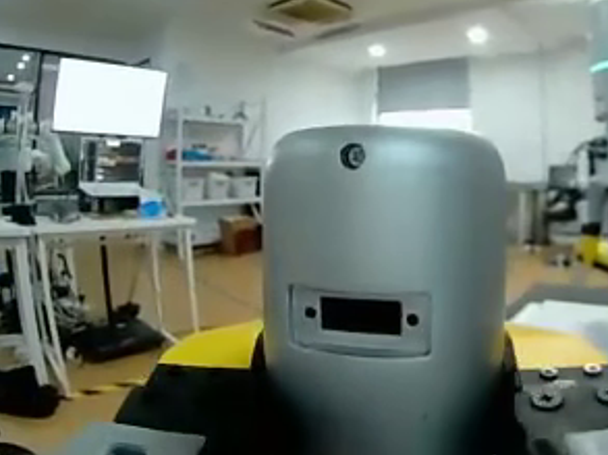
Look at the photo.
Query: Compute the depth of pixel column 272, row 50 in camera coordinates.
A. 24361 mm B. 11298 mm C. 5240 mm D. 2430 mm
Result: C.
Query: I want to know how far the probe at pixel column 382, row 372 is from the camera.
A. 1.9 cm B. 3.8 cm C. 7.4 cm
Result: C.
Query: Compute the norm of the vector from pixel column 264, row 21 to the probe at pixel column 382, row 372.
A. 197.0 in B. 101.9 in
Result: A.
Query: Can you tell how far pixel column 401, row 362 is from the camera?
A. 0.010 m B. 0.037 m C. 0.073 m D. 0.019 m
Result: C.
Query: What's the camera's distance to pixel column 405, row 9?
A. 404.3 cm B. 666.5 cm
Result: A.
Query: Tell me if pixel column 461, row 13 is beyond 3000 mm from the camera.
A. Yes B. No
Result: A.
